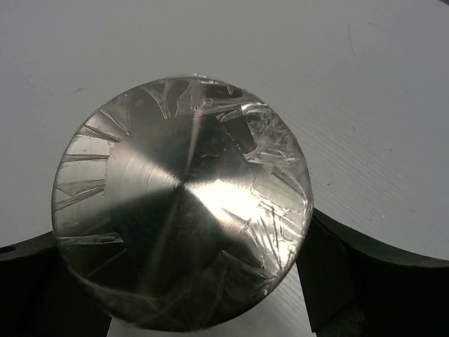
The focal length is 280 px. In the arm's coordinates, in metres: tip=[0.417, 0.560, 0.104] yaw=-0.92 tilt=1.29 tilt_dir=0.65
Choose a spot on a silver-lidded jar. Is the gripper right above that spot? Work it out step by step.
Silver-lidded jar: pixel (183, 203)
Going straight down, the gripper lands at: (213, 203)
Gap right in the picture ~ -0.004 m
Gap up in the picture ~ -0.023 m
Picture right, in the arm's axes = (cos(yaw), sin(yaw)) = (cos(-0.92), sin(-0.92)) = (0.606, -0.796)
Picture up, in the arm's axes = (-sin(yaw), cos(yaw)) = (0.796, 0.606)
Move = gap right * picture right + gap up * picture up = -0.004 * (0.606, -0.796) + (-0.023) * (0.796, 0.606) = (-0.021, -0.011) m
Goal = tip + move = (0.417, 0.560) + (-0.021, -0.011) = (0.396, 0.549) m
Distance to move = sqrt((-0.021)**2 + (-0.011)**2) = 0.024 m
Lined up (within 0.02 m)? 0.024 >= 0.02, so no
